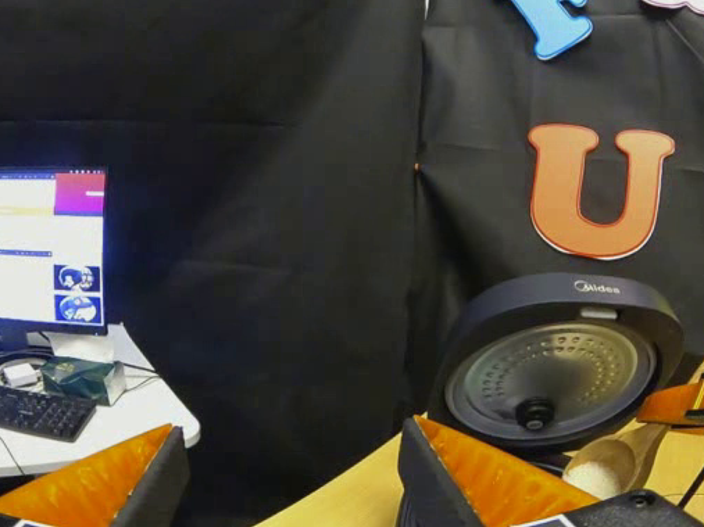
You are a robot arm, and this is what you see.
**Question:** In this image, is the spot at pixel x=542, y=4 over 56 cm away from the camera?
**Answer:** yep

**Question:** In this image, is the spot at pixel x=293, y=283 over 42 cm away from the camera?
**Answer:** yep

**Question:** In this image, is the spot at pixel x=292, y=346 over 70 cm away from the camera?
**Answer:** yep

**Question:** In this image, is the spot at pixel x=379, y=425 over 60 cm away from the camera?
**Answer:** yep

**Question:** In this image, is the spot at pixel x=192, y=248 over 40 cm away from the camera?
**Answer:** yep

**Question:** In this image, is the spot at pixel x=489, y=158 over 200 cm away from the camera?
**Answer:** nope

